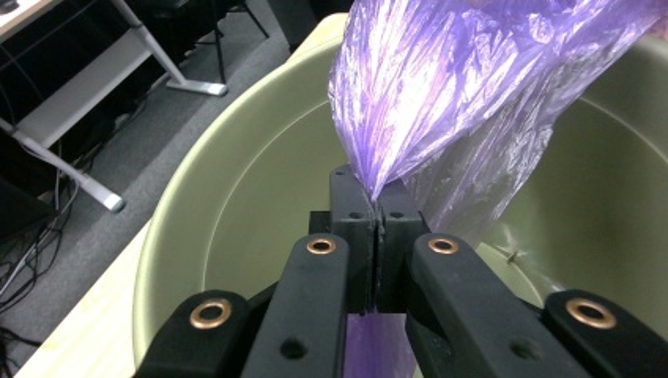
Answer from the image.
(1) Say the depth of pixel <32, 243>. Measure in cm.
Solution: ~152.6 cm.
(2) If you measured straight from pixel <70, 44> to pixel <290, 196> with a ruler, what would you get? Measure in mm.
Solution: ~1990 mm.
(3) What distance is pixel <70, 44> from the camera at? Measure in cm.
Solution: ~162.0 cm.
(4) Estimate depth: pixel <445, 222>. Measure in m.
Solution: ~0.125 m.
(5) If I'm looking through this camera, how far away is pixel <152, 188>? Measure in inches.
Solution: ~60.5 in.
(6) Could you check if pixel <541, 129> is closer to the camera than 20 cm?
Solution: Yes.
